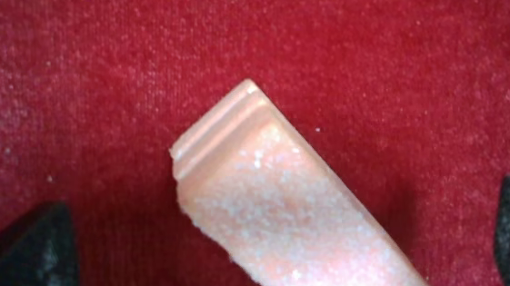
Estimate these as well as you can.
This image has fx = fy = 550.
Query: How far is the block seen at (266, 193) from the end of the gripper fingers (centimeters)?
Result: 1.2cm
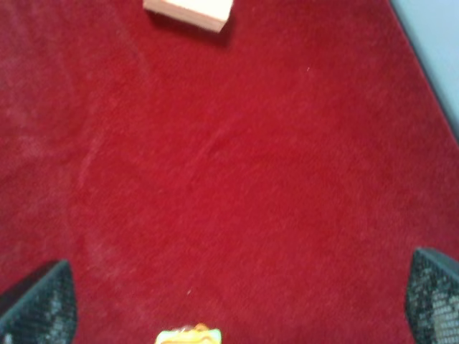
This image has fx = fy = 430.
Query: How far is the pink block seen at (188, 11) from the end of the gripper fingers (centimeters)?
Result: 27.5cm
